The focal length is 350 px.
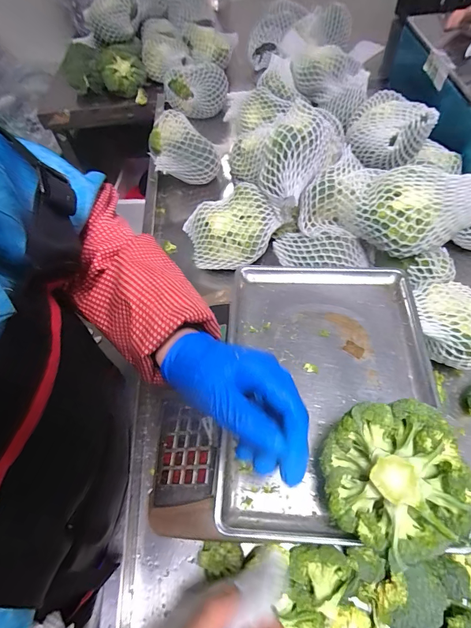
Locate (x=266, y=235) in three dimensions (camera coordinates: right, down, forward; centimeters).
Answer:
(5.3, -13.6, 60.0)

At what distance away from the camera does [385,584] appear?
37.1cm

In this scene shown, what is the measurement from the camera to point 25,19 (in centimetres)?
129.3

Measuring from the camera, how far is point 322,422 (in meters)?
0.401

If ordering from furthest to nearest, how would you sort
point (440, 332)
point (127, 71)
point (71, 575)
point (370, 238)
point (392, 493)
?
point (127, 71) → point (370, 238) → point (440, 332) → point (71, 575) → point (392, 493)

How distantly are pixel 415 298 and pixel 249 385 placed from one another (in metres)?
0.340

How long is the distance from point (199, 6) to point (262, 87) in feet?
1.487

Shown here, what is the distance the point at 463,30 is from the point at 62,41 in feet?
4.390

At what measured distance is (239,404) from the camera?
0.779 feet

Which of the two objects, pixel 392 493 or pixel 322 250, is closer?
pixel 392 493

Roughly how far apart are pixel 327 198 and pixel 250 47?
771 mm

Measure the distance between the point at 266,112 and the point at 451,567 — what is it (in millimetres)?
853

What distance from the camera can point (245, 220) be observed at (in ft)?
1.988

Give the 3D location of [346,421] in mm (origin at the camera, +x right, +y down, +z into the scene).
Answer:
(102, 99, 322)

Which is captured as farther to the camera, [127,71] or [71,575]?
[127,71]

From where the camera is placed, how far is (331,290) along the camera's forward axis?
1.629ft

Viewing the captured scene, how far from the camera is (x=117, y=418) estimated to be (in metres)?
0.403

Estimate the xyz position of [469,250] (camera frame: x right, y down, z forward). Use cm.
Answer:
(43.8, -11.9, 65.2)

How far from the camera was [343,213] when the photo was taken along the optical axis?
54.1 centimetres

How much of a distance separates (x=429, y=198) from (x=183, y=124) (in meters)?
0.526

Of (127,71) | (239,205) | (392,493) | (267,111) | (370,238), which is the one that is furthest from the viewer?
(127,71)

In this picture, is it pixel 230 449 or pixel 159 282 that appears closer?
pixel 159 282

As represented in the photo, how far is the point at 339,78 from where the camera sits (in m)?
0.829
